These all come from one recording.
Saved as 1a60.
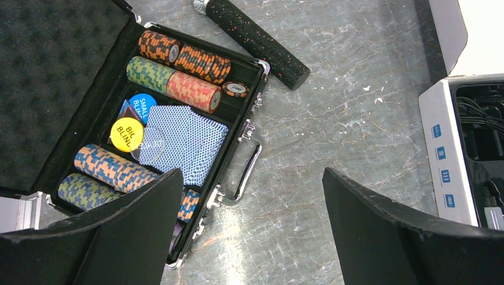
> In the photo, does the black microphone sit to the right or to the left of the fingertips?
Right
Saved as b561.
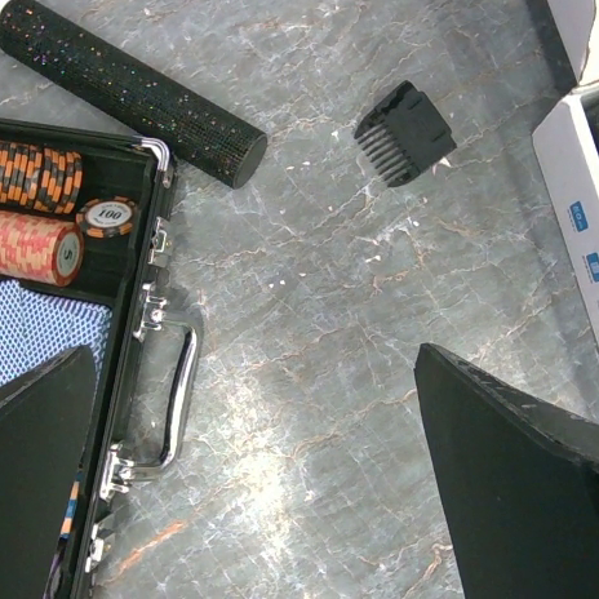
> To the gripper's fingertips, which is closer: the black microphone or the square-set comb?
The square-set comb
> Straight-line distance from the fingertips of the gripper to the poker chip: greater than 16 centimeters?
Yes
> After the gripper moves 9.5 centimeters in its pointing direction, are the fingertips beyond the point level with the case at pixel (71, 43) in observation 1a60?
No
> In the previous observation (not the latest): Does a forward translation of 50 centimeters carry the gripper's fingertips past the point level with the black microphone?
Yes
